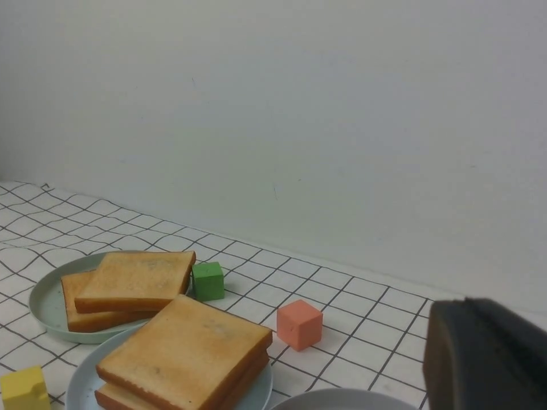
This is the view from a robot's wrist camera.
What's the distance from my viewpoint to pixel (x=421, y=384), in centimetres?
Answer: About 50.3 centimetres.
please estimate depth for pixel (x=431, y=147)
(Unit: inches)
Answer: About 23.7 inches.
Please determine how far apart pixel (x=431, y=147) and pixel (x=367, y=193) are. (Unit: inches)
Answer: About 3.9 inches.
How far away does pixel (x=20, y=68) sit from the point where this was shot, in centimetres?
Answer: About 89.1 centimetres.
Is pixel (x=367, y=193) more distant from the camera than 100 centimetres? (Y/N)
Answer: N.
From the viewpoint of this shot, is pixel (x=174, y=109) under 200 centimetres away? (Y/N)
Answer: Y.
